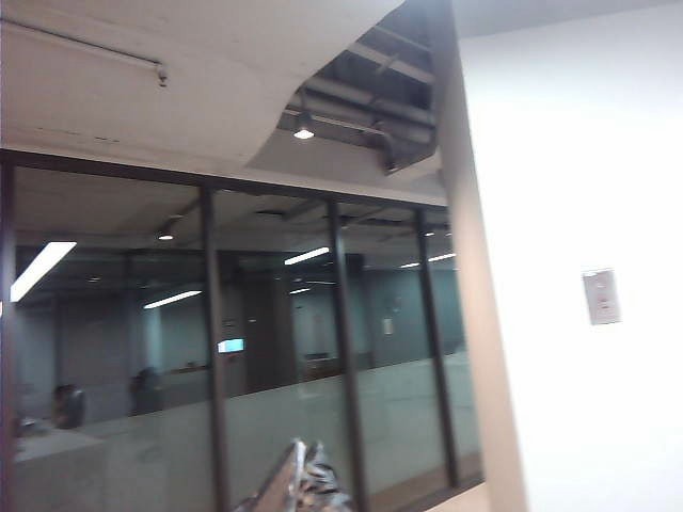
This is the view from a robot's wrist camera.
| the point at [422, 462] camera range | 13.1 ft. |
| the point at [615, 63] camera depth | 7.1 ft. |
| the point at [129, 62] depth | 6.7 ft. |
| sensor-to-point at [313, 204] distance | 13.1 ft. |
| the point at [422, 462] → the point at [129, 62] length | 11.6 ft. |
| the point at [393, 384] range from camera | 13.2 ft. |
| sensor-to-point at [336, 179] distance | 12.6 ft. |
